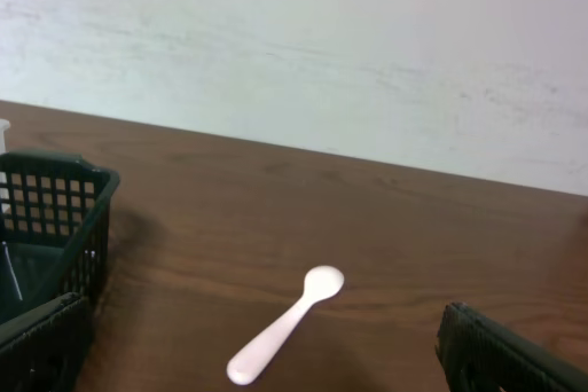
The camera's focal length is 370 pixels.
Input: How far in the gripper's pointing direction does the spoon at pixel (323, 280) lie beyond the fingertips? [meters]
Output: 0.219 meters along the approach axis.
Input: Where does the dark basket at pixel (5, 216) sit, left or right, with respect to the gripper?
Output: Left, judging by the image.
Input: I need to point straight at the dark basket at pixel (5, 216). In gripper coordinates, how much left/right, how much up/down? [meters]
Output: Go 0.228 meters to the left and 0.083 meters down.
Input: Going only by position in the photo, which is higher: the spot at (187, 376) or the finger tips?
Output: The finger tips are higher in the photo.
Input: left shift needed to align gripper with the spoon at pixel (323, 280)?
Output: no
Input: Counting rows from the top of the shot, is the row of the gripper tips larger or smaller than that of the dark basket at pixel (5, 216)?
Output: The row number is larger for the gripper tips.
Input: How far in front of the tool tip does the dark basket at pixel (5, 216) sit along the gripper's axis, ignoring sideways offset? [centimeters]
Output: Looks like 21.3 centimeters.
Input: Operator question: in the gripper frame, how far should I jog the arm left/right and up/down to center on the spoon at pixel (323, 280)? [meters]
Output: The sideways and vertical offset from the gripper's axis to the spoon at pixel (323, 280) is 0.057 meters to the right and 0.154 meters down.
